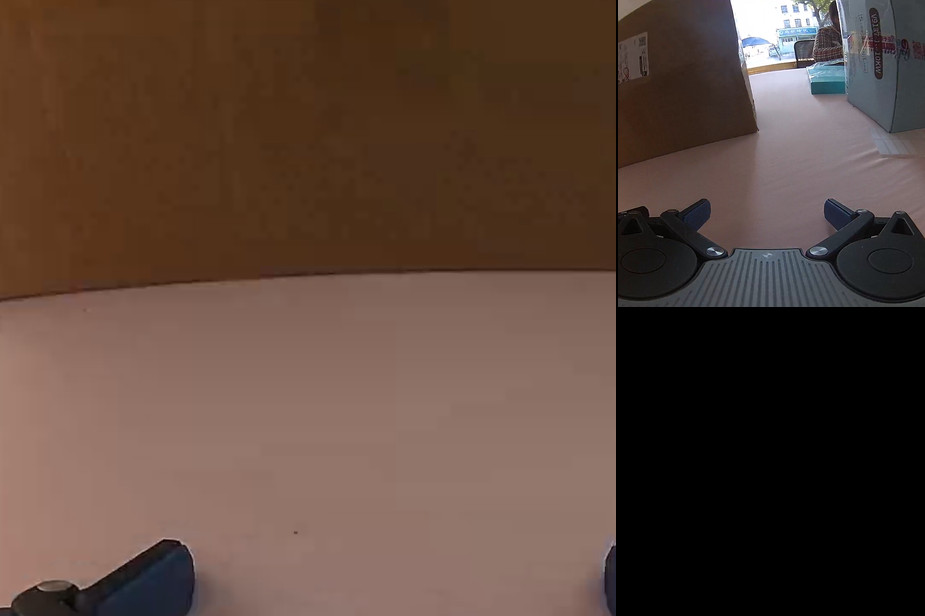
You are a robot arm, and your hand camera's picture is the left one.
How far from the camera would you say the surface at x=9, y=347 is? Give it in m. about 0.249 meters
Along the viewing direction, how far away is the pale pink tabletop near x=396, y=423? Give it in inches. about 7.4 inches
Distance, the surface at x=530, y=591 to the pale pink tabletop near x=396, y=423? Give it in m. about 0.069 meters
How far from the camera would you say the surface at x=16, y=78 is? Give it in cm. about 23.8 centimeters
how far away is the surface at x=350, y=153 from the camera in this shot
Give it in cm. about 24.9 centimeters
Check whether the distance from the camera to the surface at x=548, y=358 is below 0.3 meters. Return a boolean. true
